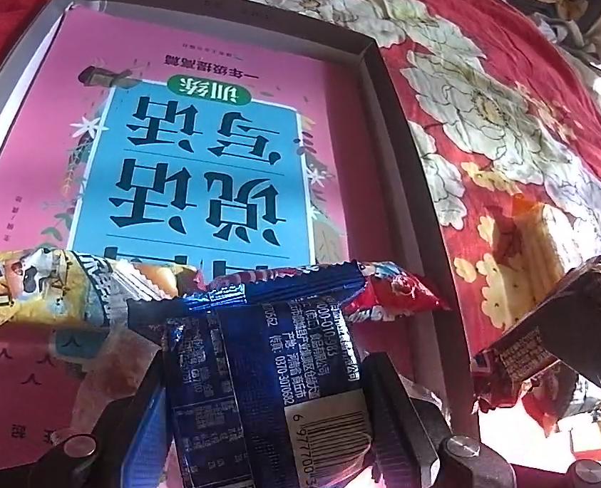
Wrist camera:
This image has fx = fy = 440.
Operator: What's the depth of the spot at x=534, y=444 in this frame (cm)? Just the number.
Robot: 20.5
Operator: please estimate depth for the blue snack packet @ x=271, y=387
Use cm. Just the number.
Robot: 10.2
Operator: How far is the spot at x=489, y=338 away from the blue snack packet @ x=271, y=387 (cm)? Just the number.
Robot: 16.7
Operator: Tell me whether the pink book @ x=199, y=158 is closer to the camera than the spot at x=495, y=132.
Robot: yes
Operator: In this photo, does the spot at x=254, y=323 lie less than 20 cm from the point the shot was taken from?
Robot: yes
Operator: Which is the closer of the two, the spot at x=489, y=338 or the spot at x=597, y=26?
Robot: spot at x=489, y=338
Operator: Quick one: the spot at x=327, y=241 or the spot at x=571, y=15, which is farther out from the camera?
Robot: spot at x=571, y=15
